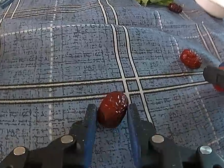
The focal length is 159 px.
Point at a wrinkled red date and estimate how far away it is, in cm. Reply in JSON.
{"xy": [113, 113], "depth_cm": 11.1}
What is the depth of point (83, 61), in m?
0.165
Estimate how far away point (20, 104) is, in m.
0.122
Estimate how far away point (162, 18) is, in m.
0.236
